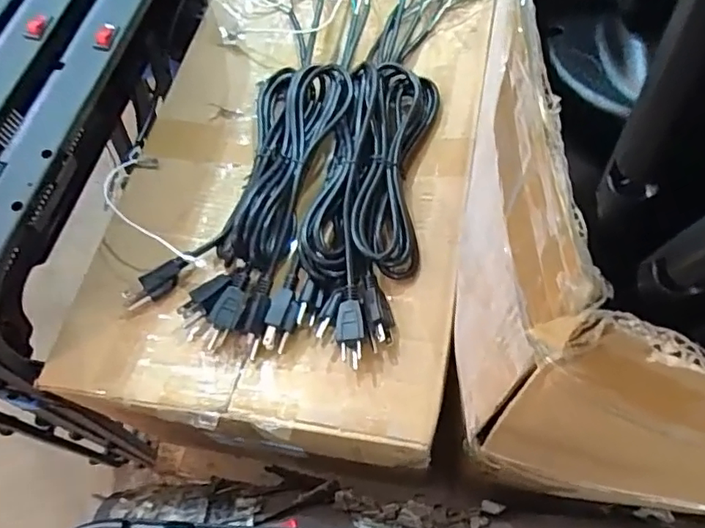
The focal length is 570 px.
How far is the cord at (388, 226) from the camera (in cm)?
52.7
